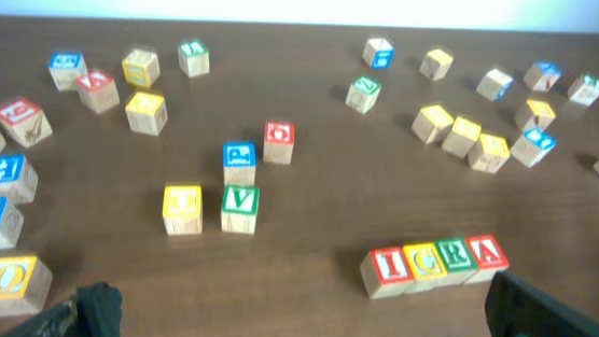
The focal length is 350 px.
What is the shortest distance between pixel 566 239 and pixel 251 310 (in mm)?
333

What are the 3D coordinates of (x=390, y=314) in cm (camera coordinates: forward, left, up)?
(28.6, -7.5, -12.0)

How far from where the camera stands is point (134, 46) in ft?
1.592

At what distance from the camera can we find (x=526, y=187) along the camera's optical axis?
0.410m

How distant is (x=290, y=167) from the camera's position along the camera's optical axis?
0.378 meters

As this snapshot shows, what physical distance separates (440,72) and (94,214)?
1.609ft

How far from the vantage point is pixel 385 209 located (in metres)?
0.359

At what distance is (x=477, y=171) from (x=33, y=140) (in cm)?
48.5

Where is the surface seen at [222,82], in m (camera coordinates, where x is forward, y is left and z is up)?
(0.461, 0.102, 0.113)

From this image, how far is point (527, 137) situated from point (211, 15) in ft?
1.580

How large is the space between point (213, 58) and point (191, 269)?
0.318 m

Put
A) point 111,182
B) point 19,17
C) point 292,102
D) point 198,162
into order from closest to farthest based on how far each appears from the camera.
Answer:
point 111,182 < point 198,162 < point 292,102 < point 19,17

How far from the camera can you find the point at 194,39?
0.521 meters

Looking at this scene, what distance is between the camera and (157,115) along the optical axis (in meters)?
0.371

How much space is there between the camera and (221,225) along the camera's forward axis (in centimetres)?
31.7

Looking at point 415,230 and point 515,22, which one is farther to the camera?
point 515,22

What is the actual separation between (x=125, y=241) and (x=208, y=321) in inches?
3.98

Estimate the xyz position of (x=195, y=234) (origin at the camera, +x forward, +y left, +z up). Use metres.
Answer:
(0.308, 0.092, -0.058)

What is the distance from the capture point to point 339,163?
15.46 inches

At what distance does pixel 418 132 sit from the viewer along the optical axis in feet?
1.450

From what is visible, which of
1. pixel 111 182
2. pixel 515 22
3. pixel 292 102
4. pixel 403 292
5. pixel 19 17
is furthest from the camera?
pixel 515 22

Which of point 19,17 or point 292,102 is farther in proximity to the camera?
point 19,17

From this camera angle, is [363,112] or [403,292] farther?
[363,112]
